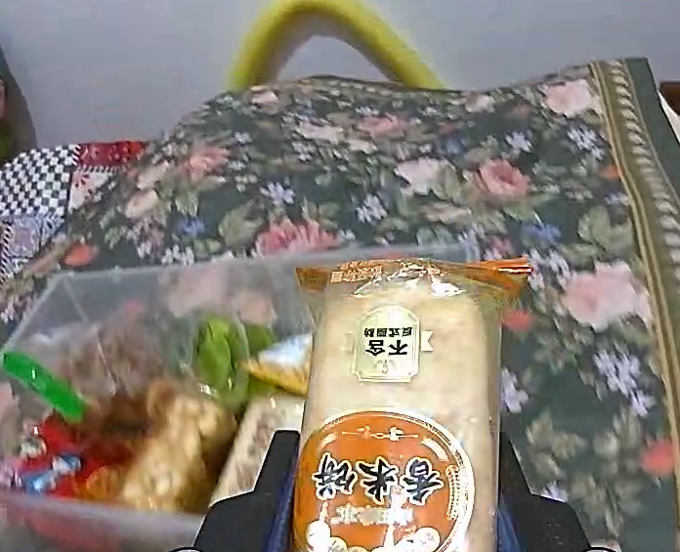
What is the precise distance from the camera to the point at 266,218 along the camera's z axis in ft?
1.427

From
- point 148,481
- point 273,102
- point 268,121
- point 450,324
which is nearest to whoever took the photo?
point 450,324

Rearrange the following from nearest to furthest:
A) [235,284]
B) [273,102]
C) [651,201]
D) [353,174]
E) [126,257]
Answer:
[235,284], [651,201], [126,257], [353,174], [273,102]

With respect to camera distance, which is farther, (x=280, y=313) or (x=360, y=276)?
(x=280, y=313)

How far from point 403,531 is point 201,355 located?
225mm

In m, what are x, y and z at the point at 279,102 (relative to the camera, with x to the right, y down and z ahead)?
(-0.071, -0.200, 0.676)

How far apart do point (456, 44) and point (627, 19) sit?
1.361 ft

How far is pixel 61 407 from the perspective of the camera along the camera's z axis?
0.797ft

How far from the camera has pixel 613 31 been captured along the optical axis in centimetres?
123.3

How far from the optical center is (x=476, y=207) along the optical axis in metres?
0.427

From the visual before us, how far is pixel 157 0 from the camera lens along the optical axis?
1.328 m

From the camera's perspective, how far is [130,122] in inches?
60.88

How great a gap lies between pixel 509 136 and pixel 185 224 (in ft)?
0.917

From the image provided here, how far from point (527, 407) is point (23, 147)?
1.761m

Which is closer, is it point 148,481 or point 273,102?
point 148,481

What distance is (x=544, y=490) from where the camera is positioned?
0.784 ft

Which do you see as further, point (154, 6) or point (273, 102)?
point (154, 6)

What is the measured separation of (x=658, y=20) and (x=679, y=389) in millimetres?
1288

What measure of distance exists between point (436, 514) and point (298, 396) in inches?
7.10

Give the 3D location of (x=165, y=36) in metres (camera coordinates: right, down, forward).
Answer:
(-0.440, -0.597, 1.384)

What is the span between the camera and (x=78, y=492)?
24.9 cm

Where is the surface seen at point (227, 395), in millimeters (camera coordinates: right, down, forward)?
(-52, 54, 270)

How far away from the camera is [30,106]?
5.047ft
